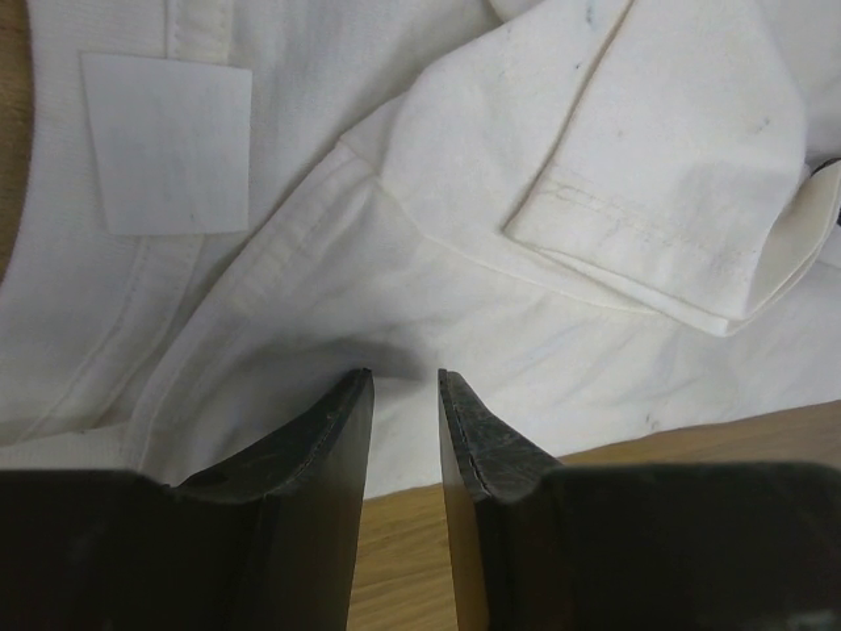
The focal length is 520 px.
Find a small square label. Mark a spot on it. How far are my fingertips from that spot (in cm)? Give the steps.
Where the fingertips would meet: pixel (403, 378), depth ≈ 14.9 cm
Small square label: pixel (171, 121), depth ≈ 9.3 cm
Ahead = object depth - fingertip depth = 9.3 - 14.9 = -5.6 cm
Right of the fingertips ≈ -4.0 cm
Down from the fingertips ≈ -5.3 cm
Total distance = √(ahead² + right² + down²) = √((-5.6)² + (-4.0)² + (-5.3)²) = 8.7 cm
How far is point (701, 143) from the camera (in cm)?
14.6
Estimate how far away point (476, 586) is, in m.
0.064
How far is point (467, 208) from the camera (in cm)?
12.7
